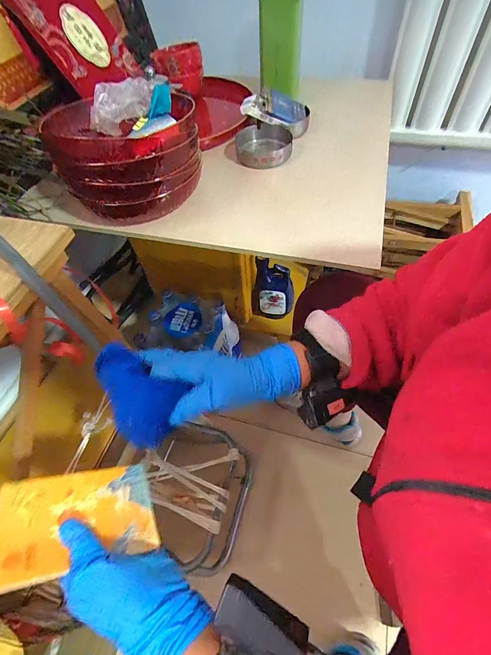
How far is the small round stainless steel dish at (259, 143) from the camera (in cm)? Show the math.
Opposite edges: (234, 146), (292, 146)
Physical size ≈ 10.4 cm
Size in the image = 292 - 234 = 58 px
Focal length ≈ 320 px
Depth = focal length × physical size / size in the image = 320 × 10.4 / 58 = 57.4 cm
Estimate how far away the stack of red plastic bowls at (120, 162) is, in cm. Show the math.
Opposite edges: (39, 137), (198, 137)
Physical size ≈ 23.5 cm
Size in the image = 198 - 39 = 159 px
Depth = focal length × physical size / size in the image = 320 × 23.5 / 159 = 47.3 cm
